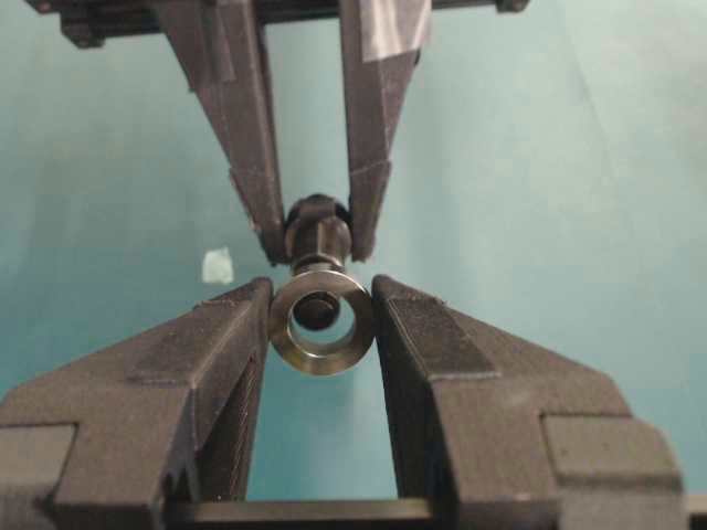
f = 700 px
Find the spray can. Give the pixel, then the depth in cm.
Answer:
Spray can not found.
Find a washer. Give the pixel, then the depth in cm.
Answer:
x=320, y=360, 14.4 centimetres
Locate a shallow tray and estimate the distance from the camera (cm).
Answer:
No shallow tray in this image.
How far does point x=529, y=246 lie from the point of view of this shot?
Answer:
Approx. 24.6 centimetres.
